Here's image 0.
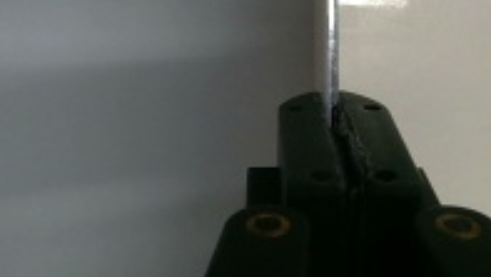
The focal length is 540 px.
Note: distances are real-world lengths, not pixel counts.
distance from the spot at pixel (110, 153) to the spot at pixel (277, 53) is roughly 0.060 m
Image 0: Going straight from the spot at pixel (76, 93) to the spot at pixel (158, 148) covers 0.026 m.
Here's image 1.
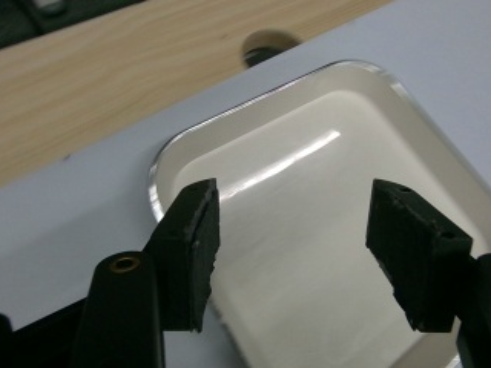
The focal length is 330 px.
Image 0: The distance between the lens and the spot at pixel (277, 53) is 0.169 m.
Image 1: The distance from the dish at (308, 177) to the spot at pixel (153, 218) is 0.088 m.
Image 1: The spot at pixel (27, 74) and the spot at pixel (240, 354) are 0.194 m apart.
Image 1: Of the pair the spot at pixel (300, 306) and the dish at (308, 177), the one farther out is the dish at (308, 177).
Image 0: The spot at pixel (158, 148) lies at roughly 0.150 m from the camera.
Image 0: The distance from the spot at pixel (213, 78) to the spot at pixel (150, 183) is 0.035 m.
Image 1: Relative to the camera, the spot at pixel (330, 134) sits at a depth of 0.202 m.
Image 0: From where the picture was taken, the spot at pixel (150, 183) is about 0.149 m away.
